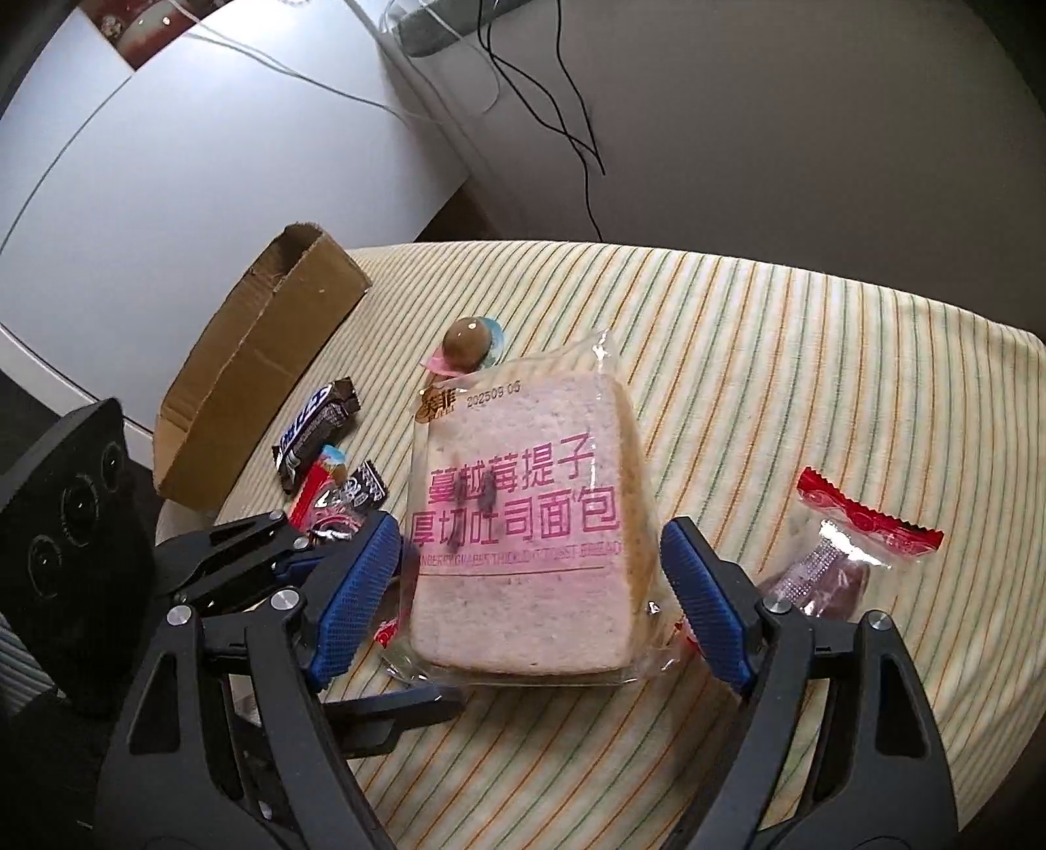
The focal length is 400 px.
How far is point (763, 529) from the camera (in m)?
0.114
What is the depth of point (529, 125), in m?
0.466
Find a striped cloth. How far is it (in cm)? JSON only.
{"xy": [757, 373], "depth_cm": 13.9}
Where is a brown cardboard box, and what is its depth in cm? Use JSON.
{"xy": [299, 290], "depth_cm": 25.1}
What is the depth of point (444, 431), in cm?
14.6
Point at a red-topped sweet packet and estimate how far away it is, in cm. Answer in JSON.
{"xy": [844, 559], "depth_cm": 7.3}
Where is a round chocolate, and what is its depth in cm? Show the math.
Position in the image: (466, 340)
Edge pixels: (450, 366), (481, 321)
Size in pixels = √((481 - 450)² + (366 - 321)²) = 55 px
True size ≈ 2.8 cm
Depth = focal length · true size / size in pixels = 400 · 2.8 / 55 = 20.4 cm
